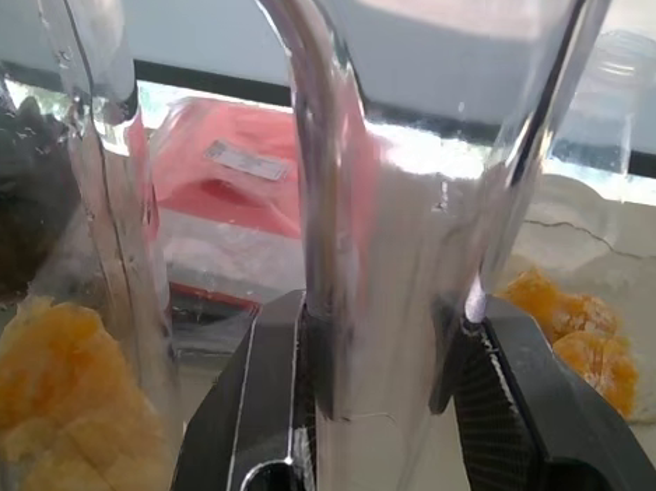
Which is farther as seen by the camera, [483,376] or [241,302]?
[241,302]

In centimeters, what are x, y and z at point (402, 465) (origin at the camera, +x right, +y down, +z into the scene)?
(1.3, 3.9, 9.8)

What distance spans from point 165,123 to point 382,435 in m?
0.406

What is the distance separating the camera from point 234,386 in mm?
68

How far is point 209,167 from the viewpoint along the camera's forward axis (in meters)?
0.401

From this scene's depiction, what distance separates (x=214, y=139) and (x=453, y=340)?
376mm

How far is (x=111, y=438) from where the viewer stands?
134 millimetres

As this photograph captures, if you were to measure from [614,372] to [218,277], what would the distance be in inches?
9.67

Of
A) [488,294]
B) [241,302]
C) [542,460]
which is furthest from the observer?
[241,302]

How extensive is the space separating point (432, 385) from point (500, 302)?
0.016m

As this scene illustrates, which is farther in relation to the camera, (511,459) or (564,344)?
(564,344)

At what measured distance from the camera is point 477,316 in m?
0.080

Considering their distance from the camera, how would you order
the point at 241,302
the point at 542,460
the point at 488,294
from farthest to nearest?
the point at 241,302
the point at 488,294
the point at 542,460

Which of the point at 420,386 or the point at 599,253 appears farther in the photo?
the point at 599,253

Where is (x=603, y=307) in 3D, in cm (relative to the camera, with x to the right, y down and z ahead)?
(18.6, 4.2, 38.1)

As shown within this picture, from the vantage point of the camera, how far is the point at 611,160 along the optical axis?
41.5 centimetres

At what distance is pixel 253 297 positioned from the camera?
336mm

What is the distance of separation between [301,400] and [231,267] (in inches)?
10.97

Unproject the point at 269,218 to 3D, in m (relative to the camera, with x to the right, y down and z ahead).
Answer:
(-0.040, -0.018, 0.374)

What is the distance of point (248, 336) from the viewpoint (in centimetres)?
7.6

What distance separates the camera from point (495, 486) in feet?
0.226

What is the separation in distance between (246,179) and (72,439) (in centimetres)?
28.3

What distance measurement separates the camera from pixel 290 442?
2.38 inches
